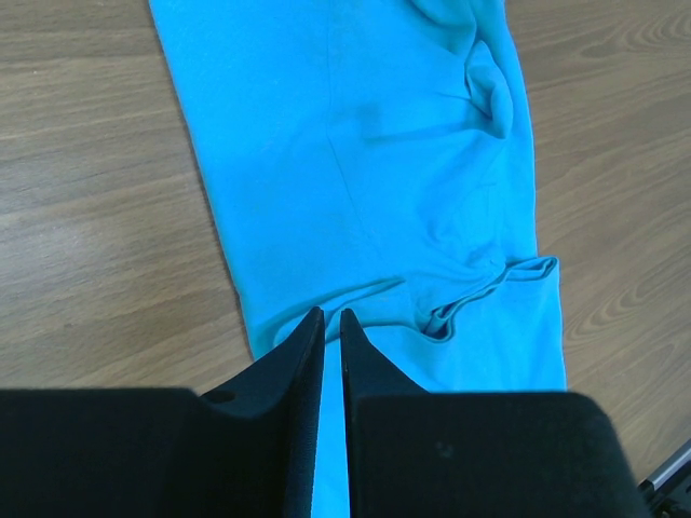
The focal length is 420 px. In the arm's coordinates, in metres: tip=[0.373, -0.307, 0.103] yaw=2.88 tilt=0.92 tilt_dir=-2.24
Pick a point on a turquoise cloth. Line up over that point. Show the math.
Turquoise cloth: at (361, 134)
Where the gripper would land: (267, 293)
Gap right in the picture ≈ 0.054 m
Gap up in the picture ≈ 0.086 m
Picture right, in the arm's axes = (cos(yaw), sin(yaw)) = (cos(2.88), sin(2.88)) = (-0.966, 0.259)
Picture up, in the arm's axes = (-sin(yaw), cos(yaw)) = (-0.259, -0.966)
Move = gap right × picture right + gap up × picture up = 0.054 × (-0.966, 0.259) + 0.086 × (-0.259, -0.966) = (-0.074, -0.069) m
Target = tip + move = (0.373, -0.307) + (-0.074, -0.069) = (0.299, -0.376) m
Distance to move = √((-0.074)² + (-0.069)²) = 0.101 m
Already lined up (within 0.02 m)? 0.101 ≥ 0.02, so no
